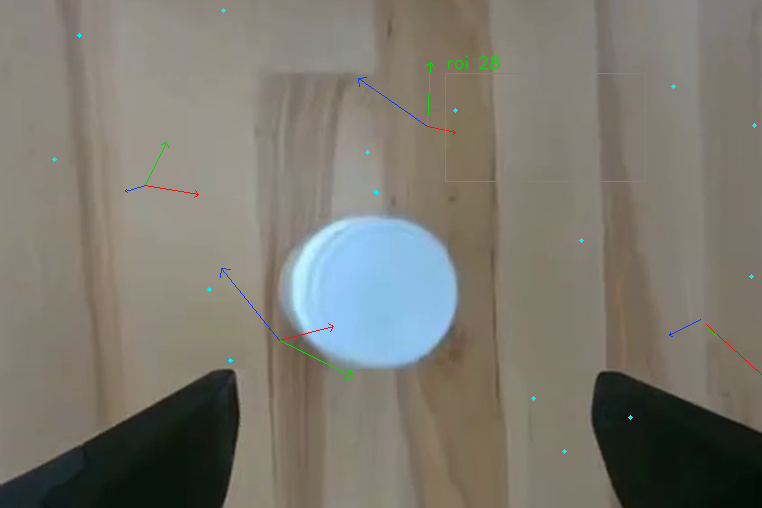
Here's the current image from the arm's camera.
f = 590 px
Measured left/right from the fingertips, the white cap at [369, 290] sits 0.01 meters left.
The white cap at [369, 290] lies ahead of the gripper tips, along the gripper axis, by 0.04 meters.
